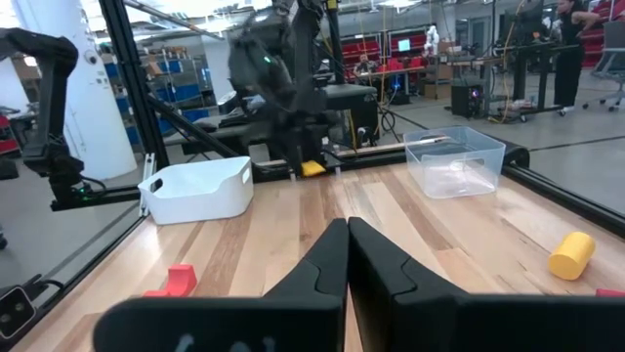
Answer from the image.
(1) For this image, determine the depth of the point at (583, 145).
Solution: Somewhere near 3.37 m.
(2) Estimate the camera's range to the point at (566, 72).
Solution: 4.41 m or so.
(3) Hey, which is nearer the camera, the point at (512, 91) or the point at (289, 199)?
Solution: I'd say the point at (289, 199).
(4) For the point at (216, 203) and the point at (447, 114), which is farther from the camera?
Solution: The point at (447, 114) is deeper.
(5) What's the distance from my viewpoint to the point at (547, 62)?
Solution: It's 4.35 m away.
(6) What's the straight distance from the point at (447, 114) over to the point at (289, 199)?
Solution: Around 4.75 m.
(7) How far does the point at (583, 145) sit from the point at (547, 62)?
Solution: It comes to 1.64 m.
